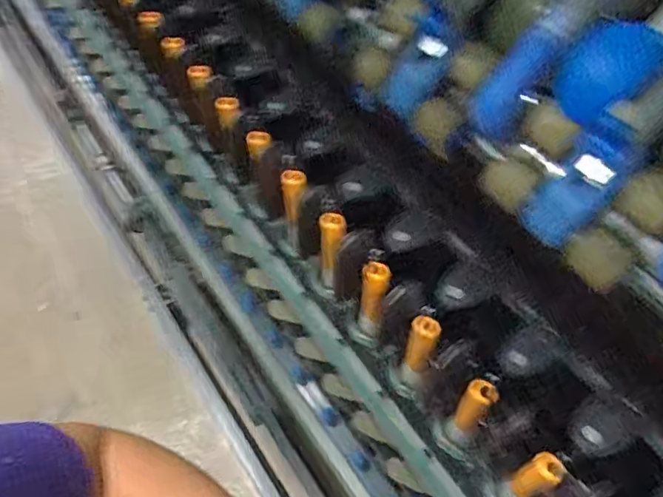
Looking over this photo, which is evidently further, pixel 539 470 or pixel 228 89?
pixel 228 89

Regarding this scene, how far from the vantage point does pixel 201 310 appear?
138.1 centimetres

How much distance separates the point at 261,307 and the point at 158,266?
67.7 cm

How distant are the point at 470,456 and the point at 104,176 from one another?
145.4 centimetres

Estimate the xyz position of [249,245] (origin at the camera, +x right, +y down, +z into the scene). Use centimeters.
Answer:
(-12.7, -0.4, 85.0)

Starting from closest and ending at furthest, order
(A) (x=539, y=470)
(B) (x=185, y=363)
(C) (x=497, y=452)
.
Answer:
1. (A) (x=539, y=470)
2. (C) (x=497, y=452)
3. (B) (x=185, y=363)

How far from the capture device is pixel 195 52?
2.261 feet

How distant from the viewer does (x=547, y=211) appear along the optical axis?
32.8 cm

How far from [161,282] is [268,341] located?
26.14 inches

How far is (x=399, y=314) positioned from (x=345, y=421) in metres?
0.268

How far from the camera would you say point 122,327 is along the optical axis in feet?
4.873

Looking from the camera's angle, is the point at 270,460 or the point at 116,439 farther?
the point at 270,460

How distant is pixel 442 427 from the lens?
523 mm

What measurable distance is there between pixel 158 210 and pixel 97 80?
0.927ft

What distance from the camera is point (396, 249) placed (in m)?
0.481

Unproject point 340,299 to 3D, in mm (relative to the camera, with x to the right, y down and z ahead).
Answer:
(9, 56, 601)

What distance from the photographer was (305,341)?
0.770 metres

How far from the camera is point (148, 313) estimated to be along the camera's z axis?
144.4 centimetres

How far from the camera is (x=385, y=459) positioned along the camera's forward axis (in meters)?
0.692

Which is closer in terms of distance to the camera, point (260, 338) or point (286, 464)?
point (260, 338)

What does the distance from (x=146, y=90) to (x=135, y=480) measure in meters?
0.663

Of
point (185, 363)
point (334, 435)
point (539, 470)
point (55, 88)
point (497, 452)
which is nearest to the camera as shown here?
point (539, 470)

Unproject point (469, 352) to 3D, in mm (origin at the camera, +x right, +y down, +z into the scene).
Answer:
(119, 90, 474)
